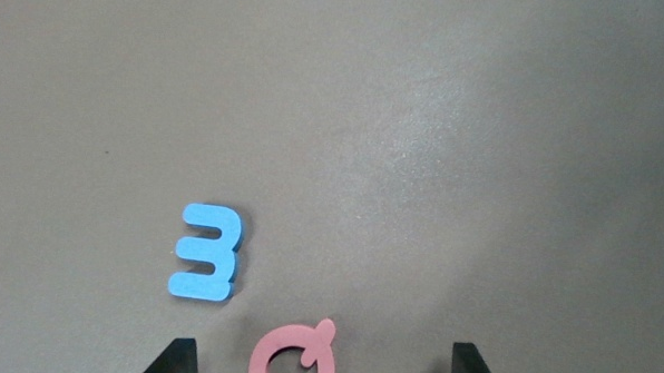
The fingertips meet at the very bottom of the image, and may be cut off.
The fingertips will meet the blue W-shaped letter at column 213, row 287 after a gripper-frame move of 1.7in to the left, 1.1in up and 0.1in forward.
